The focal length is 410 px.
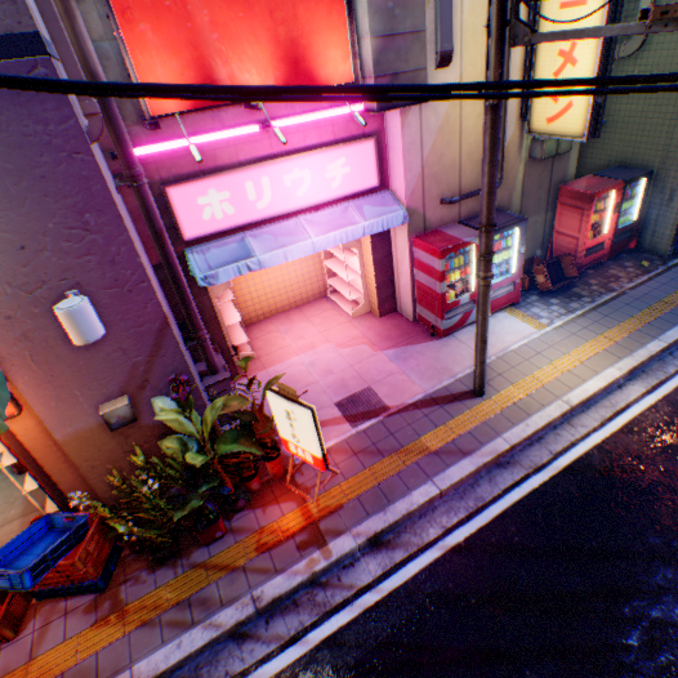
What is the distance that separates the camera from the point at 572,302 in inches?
359

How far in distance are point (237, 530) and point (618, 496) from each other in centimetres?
532

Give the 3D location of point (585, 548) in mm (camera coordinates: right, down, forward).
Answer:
(3153, 2647, 5216)

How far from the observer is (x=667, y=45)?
8.23 m

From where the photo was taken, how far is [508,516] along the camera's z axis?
18.8ft

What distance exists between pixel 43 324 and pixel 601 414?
7926 mm

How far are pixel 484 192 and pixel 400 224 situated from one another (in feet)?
9.06

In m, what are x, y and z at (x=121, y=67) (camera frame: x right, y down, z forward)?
(-2.86, -3.61, 5.46)

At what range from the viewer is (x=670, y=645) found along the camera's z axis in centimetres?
434

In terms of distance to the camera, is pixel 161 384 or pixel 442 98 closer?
pixel 442 98

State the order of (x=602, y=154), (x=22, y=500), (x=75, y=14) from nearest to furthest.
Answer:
(x=75, y=14)
(x=22, y=500)
(x=602, y=154)

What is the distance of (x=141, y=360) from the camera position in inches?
199

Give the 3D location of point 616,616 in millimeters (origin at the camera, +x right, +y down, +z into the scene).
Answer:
(3121, 3091, 4614)

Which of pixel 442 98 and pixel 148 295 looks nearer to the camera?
pixel 442 98

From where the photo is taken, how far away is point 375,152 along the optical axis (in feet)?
24.5

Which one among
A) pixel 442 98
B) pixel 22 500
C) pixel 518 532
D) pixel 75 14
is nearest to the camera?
pixel 442 98

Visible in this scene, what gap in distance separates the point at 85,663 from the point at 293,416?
3.47 metres

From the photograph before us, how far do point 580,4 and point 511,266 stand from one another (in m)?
4.67

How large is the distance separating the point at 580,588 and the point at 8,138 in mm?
7436

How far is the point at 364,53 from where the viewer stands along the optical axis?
5909 millimetres

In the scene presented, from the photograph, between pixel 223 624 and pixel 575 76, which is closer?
pixel 223 624

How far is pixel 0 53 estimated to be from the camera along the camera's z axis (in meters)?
3.31

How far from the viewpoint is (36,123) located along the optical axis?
360cm
